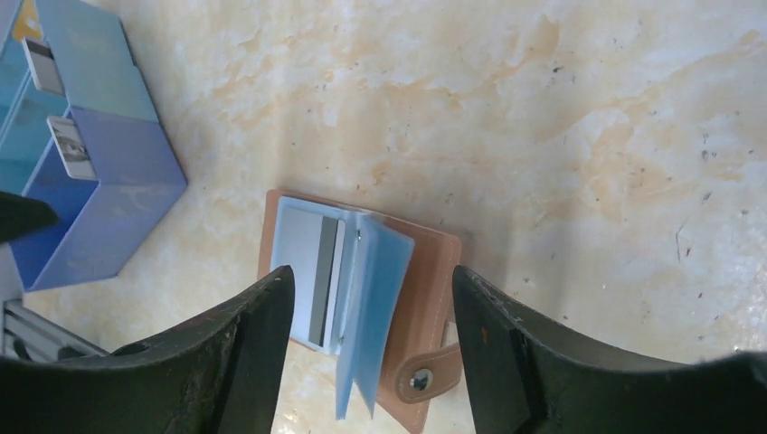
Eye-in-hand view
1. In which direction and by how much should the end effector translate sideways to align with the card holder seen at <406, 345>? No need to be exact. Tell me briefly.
Something like 15 mm right.
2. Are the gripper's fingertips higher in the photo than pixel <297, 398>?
Yes.
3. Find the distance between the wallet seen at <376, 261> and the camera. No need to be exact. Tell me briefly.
190 mm or so.
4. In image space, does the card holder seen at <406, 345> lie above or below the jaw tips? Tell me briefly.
In the picture, the card holder seen at <406, 345> is below the jaw tips.
